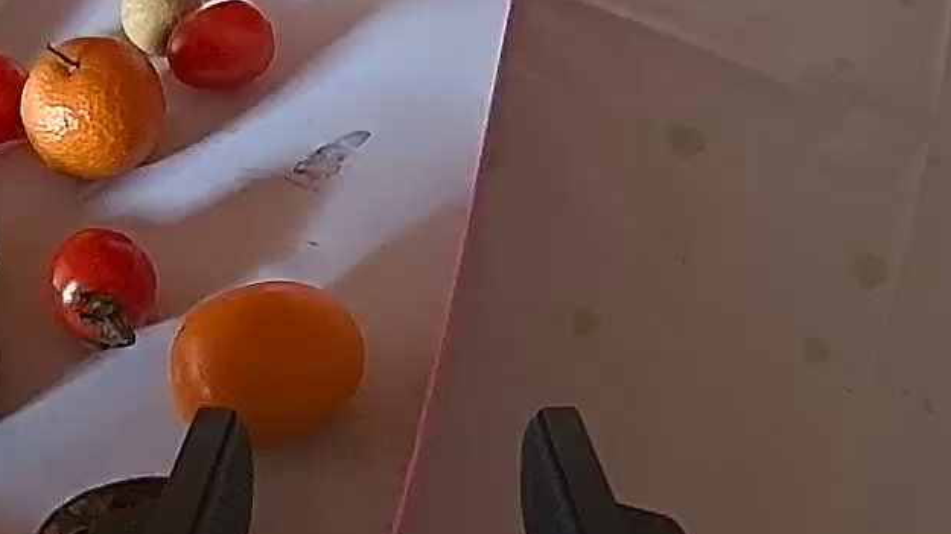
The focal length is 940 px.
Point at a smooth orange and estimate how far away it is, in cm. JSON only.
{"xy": [270, 358], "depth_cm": 17.9}
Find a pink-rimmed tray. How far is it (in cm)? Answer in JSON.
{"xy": [452, 187], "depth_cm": 24.6}
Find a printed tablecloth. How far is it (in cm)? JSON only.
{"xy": [939, 187], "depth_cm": 24.8}
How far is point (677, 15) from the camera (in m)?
0.30
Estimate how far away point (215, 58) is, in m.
0.26
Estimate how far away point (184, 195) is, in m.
0.25
